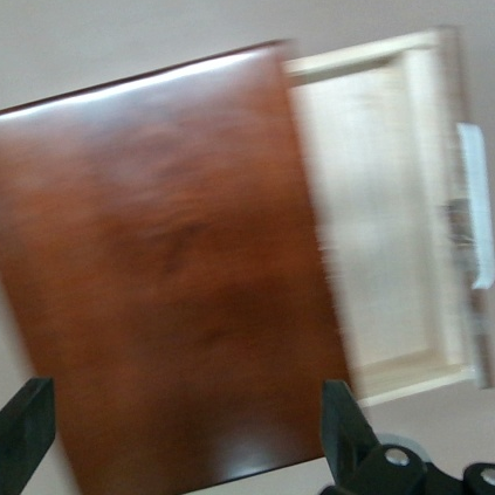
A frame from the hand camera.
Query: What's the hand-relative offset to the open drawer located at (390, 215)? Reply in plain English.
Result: 0.187 m to the right, 0.039 m up and 0.307 m forward to reach the open drawer.
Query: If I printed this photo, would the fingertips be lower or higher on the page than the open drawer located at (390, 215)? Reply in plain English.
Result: In the photo, the fingertips appear lower than the open drawer located at (390, 215).
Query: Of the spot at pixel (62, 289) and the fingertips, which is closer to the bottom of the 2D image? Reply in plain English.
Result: The fingertips are nearer the bottom of the 2D image than the spot at pixel (62, 289).
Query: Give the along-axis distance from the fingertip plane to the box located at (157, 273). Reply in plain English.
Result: Roughly 0.185 m ahead of the tips.
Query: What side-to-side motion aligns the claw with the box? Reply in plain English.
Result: Close to 0.036 m to the left.
